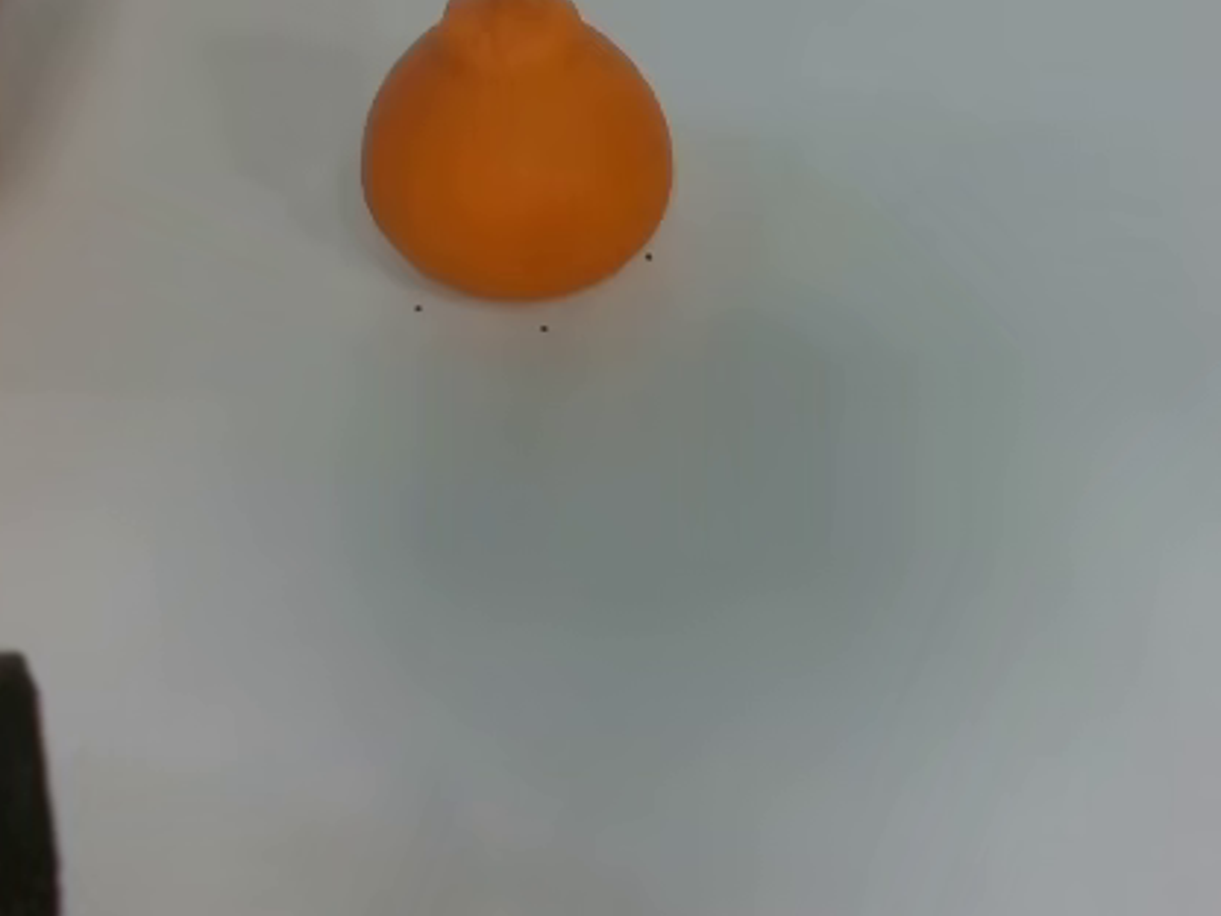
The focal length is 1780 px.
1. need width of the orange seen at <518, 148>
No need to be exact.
Edge to edge, the orange seen at <518, 148> spans 8 centimeters.
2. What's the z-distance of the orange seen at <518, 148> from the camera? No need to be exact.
Measured from the camera, the orange seen at <518, 148> is 46 centimeters away.
